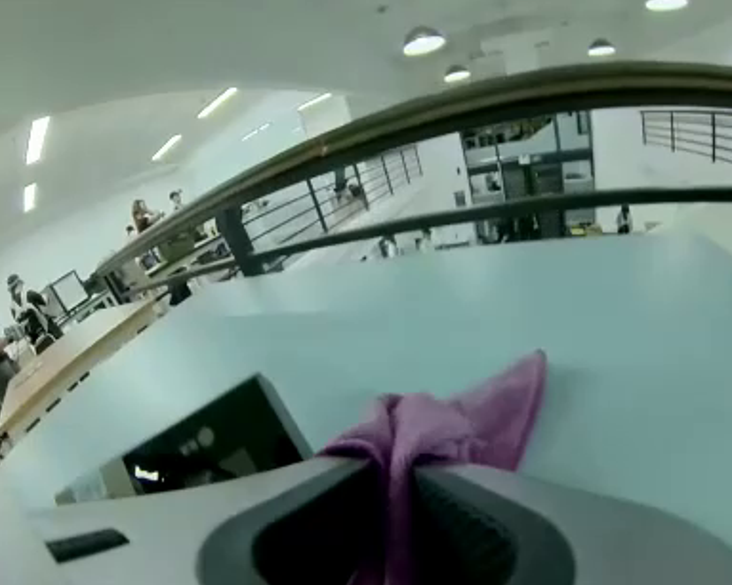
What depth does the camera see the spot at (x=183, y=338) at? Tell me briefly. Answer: Approximately 56.9 cm.
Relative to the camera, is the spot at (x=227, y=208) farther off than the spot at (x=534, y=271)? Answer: yes
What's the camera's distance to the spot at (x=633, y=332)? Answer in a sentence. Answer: The spot at (x=633, y=332) sits about 20.5 cm away.
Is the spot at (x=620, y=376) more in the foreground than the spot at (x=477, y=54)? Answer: yes
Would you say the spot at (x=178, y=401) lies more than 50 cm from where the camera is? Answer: no
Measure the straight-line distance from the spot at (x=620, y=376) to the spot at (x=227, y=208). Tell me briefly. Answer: Somewhere around 96.3 cm.
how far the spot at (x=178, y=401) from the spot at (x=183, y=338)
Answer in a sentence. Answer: The distance is about 25.1 cm.
